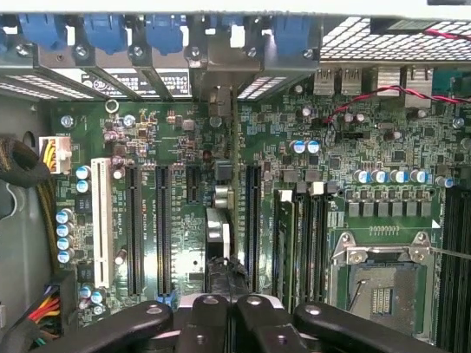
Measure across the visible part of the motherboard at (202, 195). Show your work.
Actual size ≈ 27.2 cm
Opposite edges: (57, 188), (443, 208)
Size in the image = √((443 - 57)² + (208 - 188)²) = 387 px
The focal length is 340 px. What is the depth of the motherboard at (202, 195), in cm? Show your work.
Distance from the camera = focal length × actual size / size in the image = 340 × 27.2 / 387 = 23.9 cm
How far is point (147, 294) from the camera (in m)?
0.24
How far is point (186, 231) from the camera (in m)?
0.24
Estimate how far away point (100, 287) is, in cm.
22.8
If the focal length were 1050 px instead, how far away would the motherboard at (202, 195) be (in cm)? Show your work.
Distance from the camera = focal length × actual size / size in the image = 1050 × 27.2 / 387 = 73.8 cm
